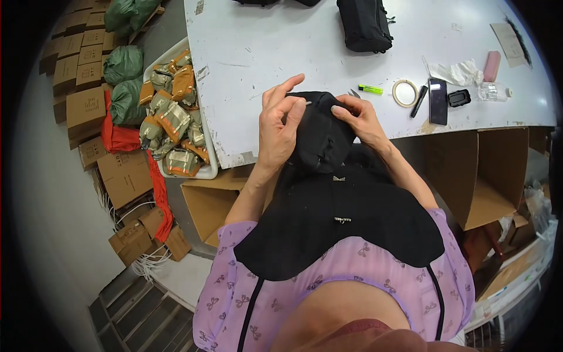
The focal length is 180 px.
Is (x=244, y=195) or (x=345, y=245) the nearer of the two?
(x=345, y=245)

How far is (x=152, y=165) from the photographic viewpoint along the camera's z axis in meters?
2.373

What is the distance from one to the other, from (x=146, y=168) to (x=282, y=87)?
10.607 ft

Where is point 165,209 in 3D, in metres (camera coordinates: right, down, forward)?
(-2.203, 0.628, 2.610)

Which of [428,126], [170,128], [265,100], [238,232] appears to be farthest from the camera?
[170,128]

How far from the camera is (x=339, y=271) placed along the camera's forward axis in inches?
6.37

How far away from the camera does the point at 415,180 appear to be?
0.294 meters

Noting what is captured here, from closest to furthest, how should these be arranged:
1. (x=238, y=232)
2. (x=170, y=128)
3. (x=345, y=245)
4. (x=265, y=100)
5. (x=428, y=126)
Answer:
1. (x=345, y=245)
2. (x=265, y=100)
3. (x=238, y=232)
4. (x=428, y=126)
5. (x=170, y=128)

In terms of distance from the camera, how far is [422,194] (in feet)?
0.954

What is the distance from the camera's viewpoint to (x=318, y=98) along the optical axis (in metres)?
0.271

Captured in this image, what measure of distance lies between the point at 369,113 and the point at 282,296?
308 mm

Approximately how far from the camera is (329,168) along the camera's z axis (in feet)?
1.093

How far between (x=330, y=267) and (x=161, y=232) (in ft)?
11.255

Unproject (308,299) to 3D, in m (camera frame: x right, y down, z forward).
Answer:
(0.019, 0.123, 0.146)

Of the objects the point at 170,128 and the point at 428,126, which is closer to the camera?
the point at 428,126

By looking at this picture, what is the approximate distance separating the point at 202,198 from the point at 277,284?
122.2cm

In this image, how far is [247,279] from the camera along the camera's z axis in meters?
0.178

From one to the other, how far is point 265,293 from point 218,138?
733 millimetres

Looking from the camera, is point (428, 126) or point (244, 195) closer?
point (244, 195)

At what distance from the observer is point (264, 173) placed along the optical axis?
27.3 centimetres

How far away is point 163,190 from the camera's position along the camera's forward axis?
2437 mm

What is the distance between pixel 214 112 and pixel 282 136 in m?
0.619

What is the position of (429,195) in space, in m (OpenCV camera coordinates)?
(0.300, 0.044, 0.296)
